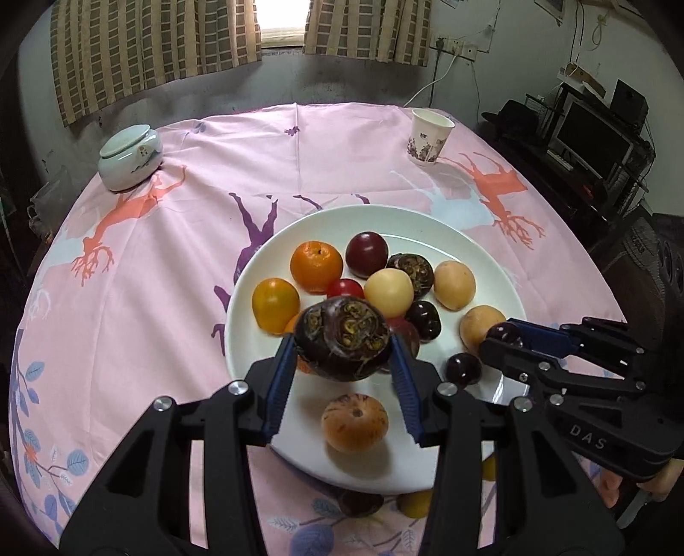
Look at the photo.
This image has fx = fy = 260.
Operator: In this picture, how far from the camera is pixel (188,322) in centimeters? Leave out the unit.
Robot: 20.4
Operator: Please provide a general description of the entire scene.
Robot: A round table covered with a patterned pink cloth holds a white plate of assorted round, fruit-like items, along with a lidded container and a paper cup. Black gripper jaws hold a dark item above the plate, and another black gripper reaches in from the right. Patterned curtains hang in the background, and a monitor stands on a dark desk to the right.
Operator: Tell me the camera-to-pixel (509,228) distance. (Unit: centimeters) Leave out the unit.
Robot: 31.3
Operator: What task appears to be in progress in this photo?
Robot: A gripper appears to be picking up or placing a dark, round fruit-like item above a plate.
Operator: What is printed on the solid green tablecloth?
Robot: The tablecloth is pink, not green, and has deer and leafy branches on it.
